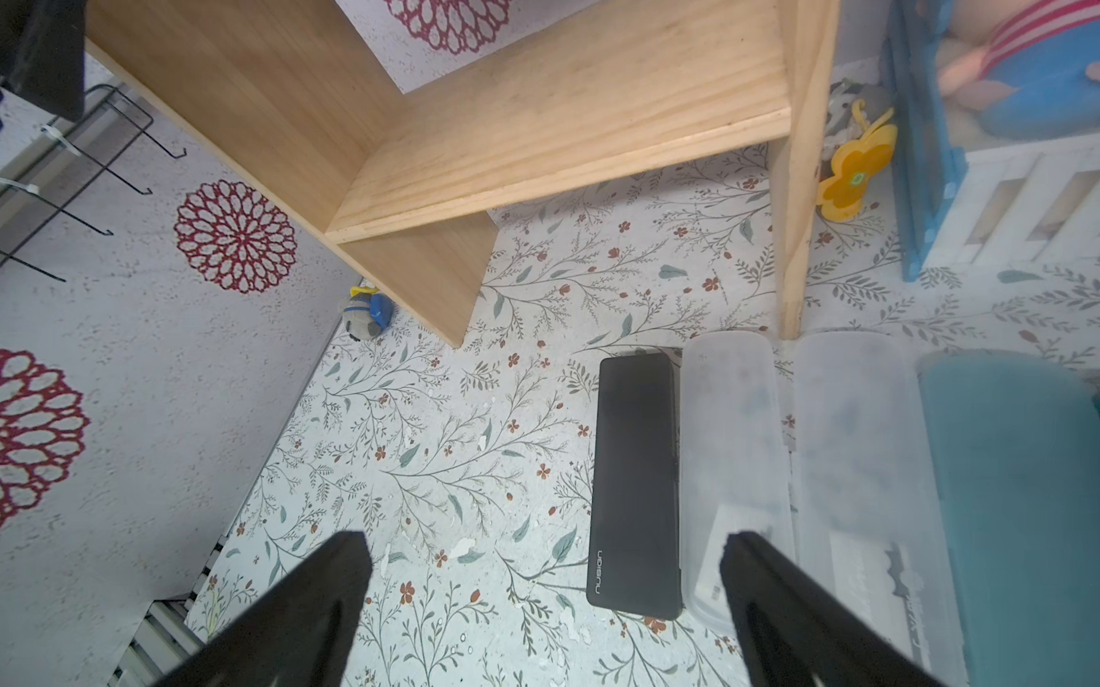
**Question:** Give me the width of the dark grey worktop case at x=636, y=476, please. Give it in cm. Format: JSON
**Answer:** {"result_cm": 7.1}

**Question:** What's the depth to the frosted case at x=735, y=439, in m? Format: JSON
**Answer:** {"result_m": 0.316}

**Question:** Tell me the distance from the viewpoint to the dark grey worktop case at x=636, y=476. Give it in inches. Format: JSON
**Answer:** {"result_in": 12.7}

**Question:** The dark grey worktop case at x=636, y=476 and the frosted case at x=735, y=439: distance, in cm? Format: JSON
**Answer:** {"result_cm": 8.6}

